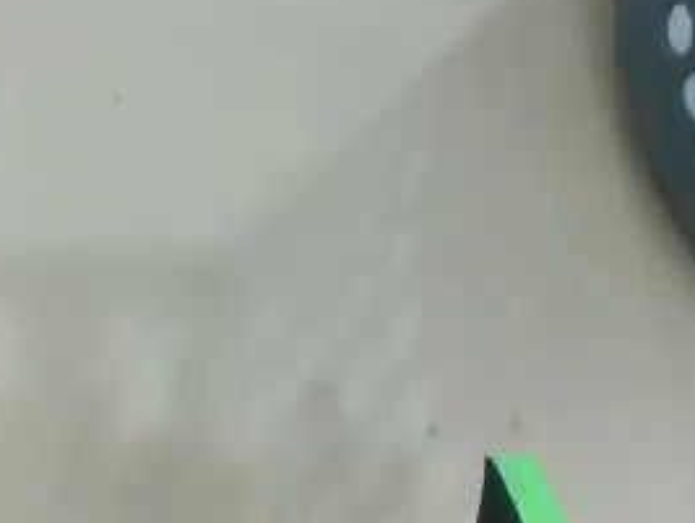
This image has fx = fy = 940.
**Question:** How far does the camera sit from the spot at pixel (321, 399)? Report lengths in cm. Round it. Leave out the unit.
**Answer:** 25

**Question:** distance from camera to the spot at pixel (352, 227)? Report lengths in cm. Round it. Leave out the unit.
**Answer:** 26

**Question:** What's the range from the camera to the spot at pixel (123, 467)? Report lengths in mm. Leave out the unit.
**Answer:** 232

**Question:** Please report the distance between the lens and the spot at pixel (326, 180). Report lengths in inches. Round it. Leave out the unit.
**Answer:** 10

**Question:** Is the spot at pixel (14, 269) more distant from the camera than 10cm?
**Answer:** Yes.

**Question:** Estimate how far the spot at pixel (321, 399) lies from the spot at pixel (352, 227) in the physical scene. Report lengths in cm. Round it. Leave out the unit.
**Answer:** 5

